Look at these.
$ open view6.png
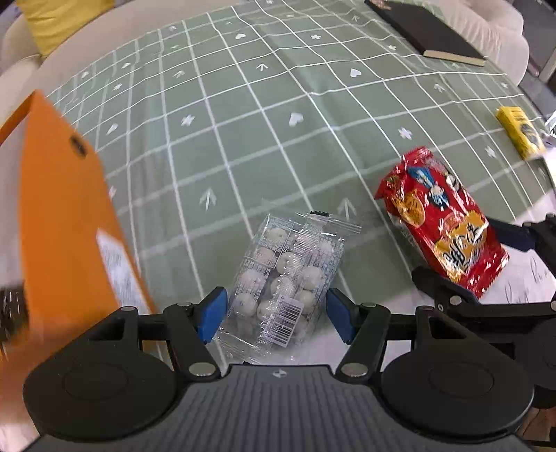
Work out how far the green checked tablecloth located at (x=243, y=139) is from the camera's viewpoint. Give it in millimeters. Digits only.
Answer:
212
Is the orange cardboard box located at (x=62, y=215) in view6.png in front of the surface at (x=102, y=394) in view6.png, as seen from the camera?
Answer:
No
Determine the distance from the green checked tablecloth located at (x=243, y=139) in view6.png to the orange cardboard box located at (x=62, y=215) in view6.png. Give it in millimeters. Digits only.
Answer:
155
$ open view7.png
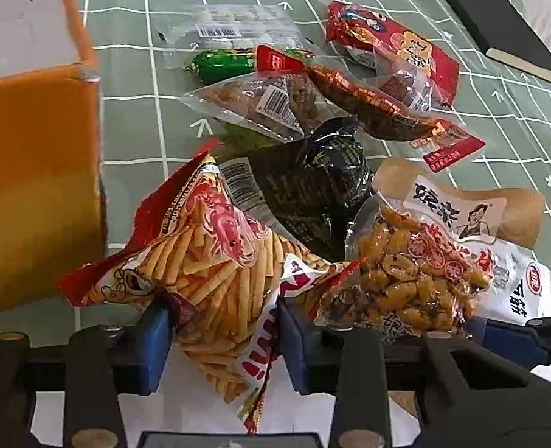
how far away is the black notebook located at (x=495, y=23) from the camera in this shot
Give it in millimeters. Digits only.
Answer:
465
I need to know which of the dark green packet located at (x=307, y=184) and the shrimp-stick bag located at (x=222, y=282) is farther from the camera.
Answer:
dark green packet
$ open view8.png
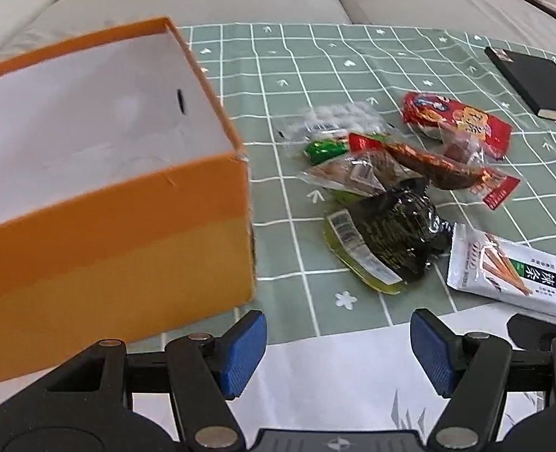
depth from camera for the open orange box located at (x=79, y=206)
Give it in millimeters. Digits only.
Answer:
156
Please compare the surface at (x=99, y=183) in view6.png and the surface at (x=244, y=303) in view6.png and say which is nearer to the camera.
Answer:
surface at (x=244, y=303) in view6.png
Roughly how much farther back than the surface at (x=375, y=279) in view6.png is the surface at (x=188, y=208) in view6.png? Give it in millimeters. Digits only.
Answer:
27
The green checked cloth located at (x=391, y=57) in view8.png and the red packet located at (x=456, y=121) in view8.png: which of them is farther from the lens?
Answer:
green checked cloth
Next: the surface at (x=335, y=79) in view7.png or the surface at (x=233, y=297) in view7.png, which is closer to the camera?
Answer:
surface at (x=233, y=297) in view7.png
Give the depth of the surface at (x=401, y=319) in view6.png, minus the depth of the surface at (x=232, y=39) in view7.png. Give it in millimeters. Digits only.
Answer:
-191
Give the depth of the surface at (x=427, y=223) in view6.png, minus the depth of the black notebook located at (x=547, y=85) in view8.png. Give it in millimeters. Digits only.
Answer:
-330
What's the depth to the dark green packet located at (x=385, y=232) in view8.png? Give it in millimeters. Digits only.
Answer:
274
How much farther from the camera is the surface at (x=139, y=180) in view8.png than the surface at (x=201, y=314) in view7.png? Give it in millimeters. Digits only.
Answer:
22
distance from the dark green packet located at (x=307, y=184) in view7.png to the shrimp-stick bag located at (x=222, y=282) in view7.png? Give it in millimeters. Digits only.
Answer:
90
